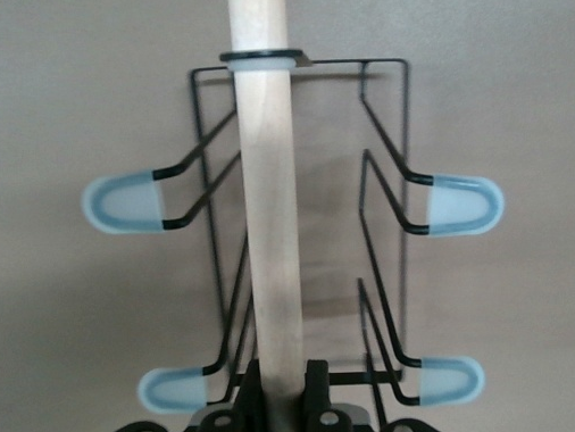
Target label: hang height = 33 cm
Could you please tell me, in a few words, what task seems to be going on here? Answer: Possibly handling something at a wire rack
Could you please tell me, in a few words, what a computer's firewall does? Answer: Filters network traffic
Estimate the real-world distance between the blue-tipped pegs near 463,206 and the spot at pixel 348,257. Answer: ~20.7 cm
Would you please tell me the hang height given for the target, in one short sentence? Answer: The hang height given for the target is 33 cm.
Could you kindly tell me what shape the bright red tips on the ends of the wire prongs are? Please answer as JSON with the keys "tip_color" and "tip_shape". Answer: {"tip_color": "light blue, not bright red", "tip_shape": "rounded"}
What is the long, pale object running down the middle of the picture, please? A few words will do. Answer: A wooden rod or stick
